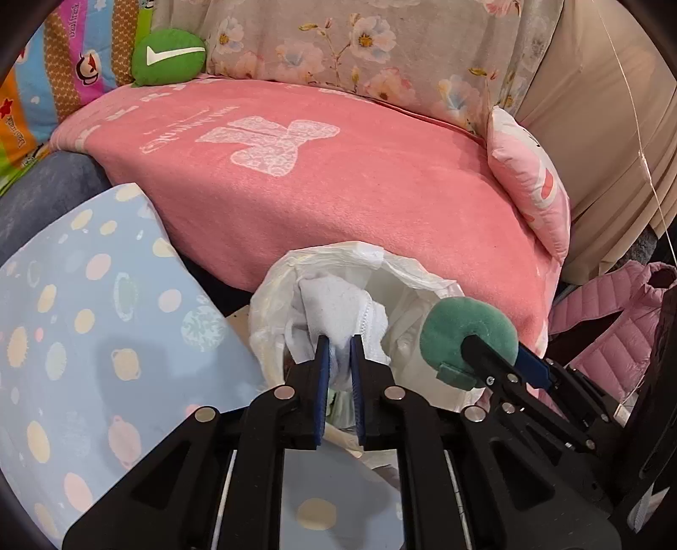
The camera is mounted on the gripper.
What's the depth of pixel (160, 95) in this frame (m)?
0.551 meters.
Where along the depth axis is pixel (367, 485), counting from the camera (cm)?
17.5 centimeters.
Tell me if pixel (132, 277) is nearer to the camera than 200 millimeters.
No.
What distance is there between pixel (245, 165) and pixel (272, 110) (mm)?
307 millimeters.
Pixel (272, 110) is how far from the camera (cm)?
53.8 centimeters.
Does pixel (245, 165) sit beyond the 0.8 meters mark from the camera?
No.
